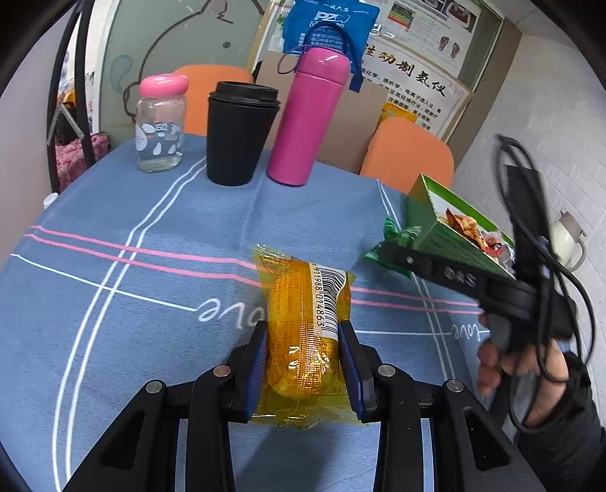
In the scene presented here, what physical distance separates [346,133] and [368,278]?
2.079 ft

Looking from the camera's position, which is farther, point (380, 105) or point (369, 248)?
point (380, 105)

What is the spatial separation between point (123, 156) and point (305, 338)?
37.9cm

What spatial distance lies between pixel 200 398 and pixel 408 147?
78.9cm

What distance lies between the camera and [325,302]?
0.116 meters

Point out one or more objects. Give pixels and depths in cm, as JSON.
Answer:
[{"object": "blue-clothed worktop", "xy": [151, 302], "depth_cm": 14.3}, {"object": "yellow snack packet", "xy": [306, 340], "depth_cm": 10.0}]

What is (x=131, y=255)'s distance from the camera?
6.31 inches

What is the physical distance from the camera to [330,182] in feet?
1.170

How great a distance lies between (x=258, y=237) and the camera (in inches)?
8.66

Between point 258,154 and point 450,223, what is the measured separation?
27.1 cm

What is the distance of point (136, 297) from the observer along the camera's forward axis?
0.140m

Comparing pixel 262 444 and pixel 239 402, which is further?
pixel 262 444

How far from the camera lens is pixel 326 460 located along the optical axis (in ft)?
0.354

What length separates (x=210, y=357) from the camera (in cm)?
13.4

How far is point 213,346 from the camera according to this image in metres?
0.140

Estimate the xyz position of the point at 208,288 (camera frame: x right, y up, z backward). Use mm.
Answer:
(-73, -17, -167)

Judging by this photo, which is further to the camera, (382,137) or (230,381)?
(382,137)

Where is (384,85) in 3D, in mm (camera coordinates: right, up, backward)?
(332, 752, -714)
